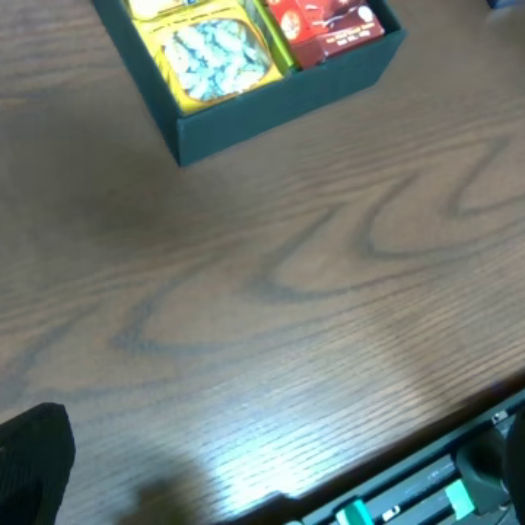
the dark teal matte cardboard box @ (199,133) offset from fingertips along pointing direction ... 11.5 inches.
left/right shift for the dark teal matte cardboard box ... 2.5 inches to the left.
